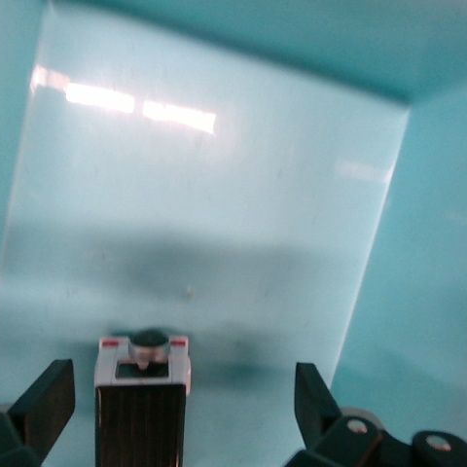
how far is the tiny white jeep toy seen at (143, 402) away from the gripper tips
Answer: 1.3 in
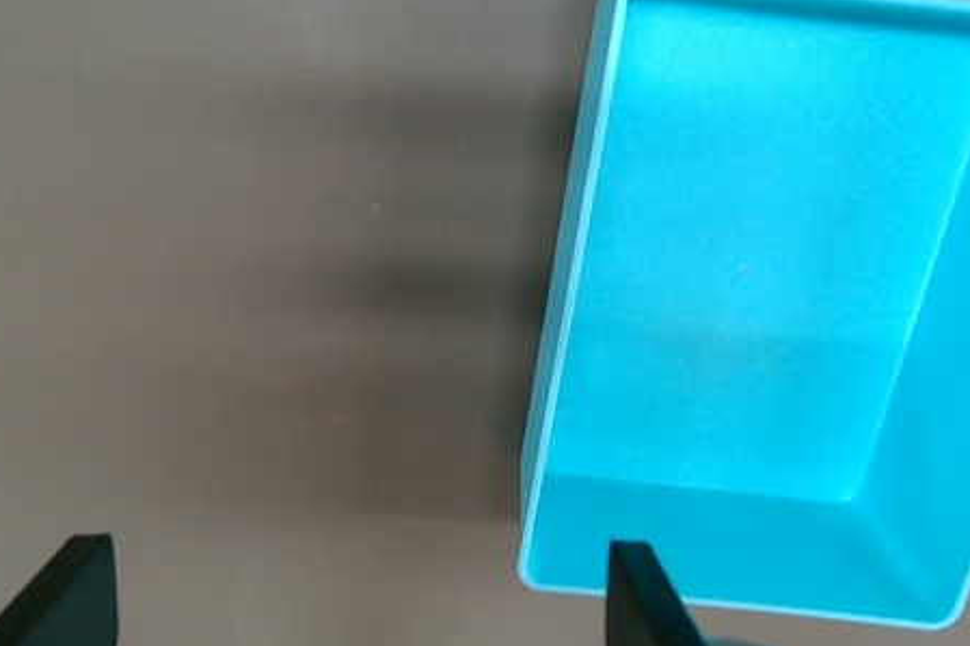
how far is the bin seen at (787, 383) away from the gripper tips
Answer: 16.5 in
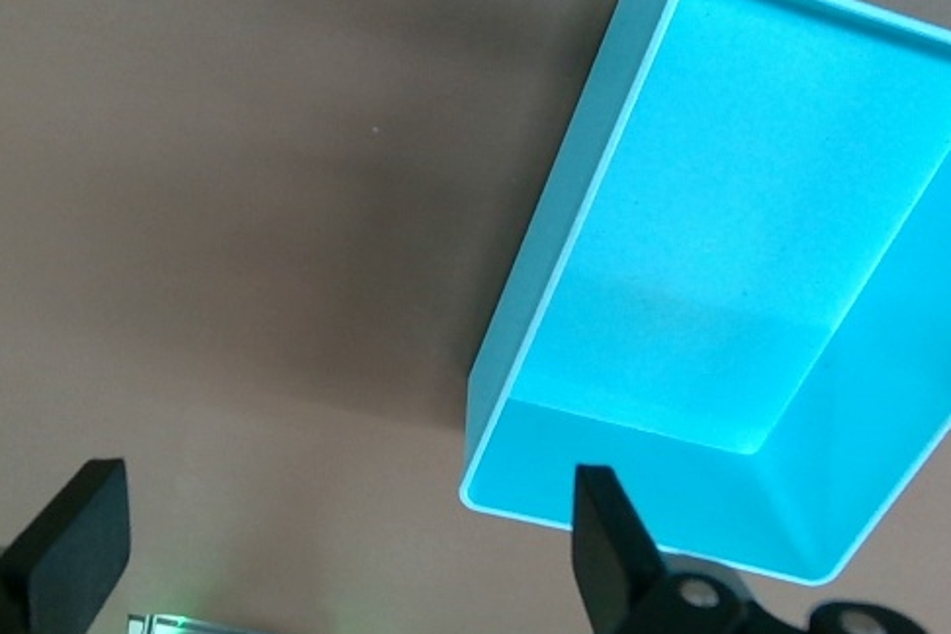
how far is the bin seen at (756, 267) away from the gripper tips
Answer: 15.4 in
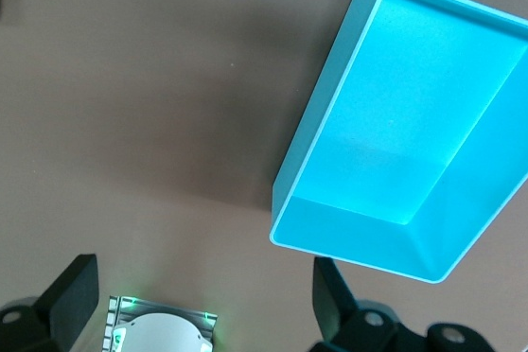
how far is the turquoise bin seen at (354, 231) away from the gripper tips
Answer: 15.5 in
